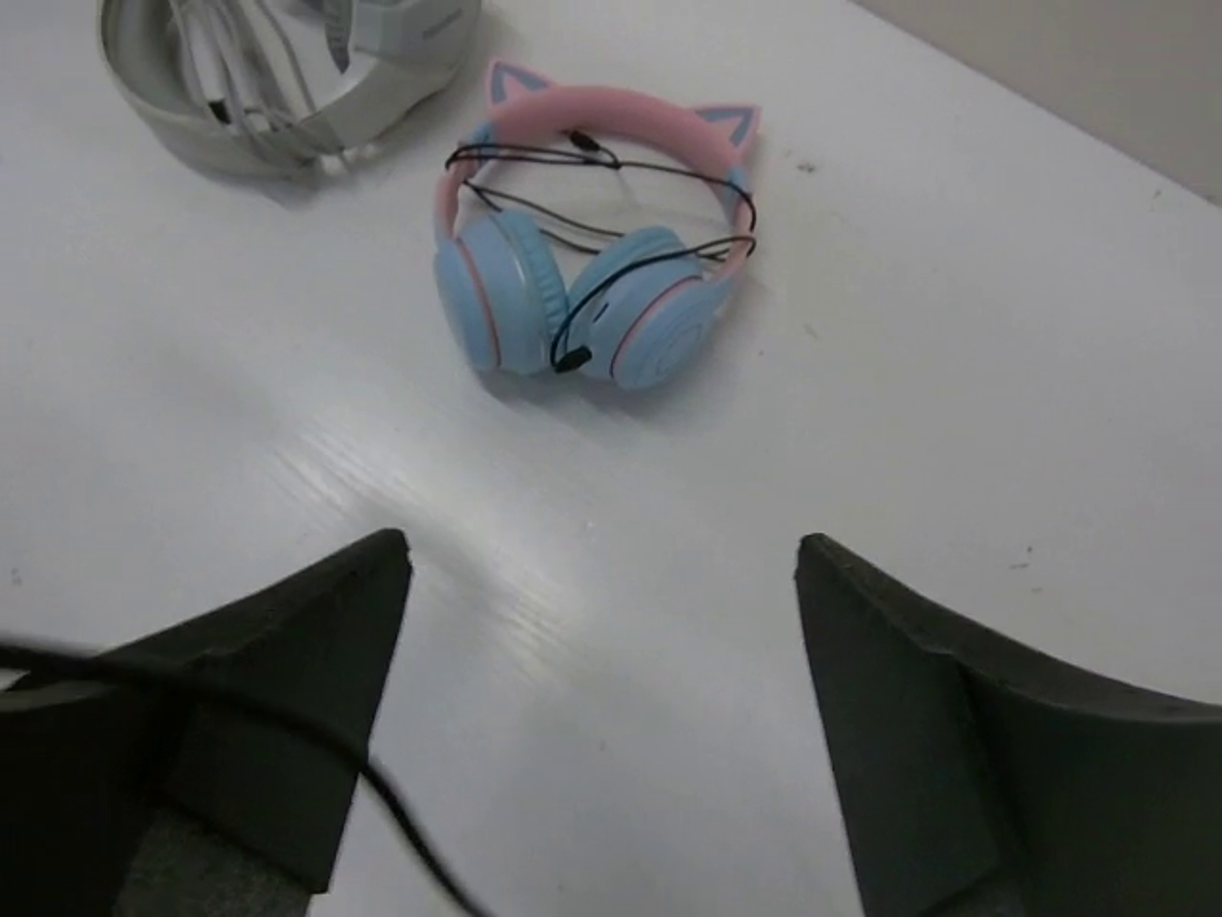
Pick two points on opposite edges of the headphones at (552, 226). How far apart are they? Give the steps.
Actual span ≈ 16.9 cm
Edges: (436, 206), (744, 261)
Apparent span = sqrt((744 - 436)^2 + (261 - 206)^2) = 313 px
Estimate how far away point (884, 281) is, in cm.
45.1
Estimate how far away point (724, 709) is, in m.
0.365
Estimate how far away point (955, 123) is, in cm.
49.4
